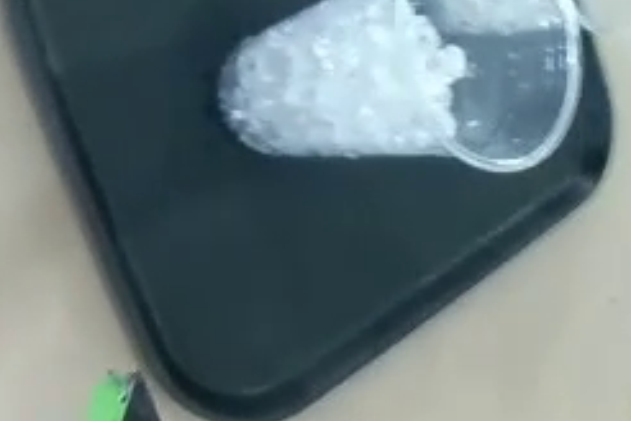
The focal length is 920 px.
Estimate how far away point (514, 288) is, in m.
0.549
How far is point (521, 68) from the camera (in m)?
0.361
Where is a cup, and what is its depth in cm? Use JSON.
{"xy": [370, 70], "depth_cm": 32.9}
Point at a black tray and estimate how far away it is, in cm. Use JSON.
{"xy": [262, 273], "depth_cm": 43.5}
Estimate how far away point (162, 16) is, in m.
0.411
